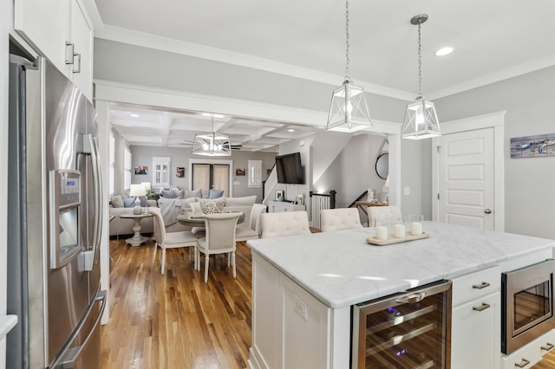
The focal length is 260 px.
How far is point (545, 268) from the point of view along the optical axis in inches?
70.6

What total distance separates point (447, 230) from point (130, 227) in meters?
5.76

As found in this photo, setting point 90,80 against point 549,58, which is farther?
point 549,58

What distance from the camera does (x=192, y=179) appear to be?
10312mm

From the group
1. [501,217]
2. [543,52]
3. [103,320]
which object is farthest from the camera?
[501,217]

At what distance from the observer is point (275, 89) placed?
3229mm

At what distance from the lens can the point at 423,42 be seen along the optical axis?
106 inches

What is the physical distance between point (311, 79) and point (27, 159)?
314 centimetres

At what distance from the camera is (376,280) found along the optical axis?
1233 millimetres

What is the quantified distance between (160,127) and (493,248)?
6.54 metres

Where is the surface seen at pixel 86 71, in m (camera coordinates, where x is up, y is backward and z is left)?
(0.83, -1.90, 1.39)

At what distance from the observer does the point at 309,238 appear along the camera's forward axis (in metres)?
2.10

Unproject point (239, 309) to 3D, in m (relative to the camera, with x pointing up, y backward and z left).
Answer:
(-1.29, -2.68, 0.39)

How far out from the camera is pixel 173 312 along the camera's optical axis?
2.61 m

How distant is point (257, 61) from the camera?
3088mm

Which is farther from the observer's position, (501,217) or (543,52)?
(501,217)

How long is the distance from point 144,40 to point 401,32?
250 cm

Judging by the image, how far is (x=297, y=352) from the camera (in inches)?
50.9

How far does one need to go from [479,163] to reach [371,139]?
3234mm

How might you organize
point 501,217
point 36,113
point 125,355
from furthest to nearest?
point 501,217 > point 125,355 > point 36,113

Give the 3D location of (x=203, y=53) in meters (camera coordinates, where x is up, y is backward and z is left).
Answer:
(1.43, -2.83, 0.80)

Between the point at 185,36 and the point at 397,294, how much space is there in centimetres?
285

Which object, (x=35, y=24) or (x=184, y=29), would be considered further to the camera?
(x=184, y=29)
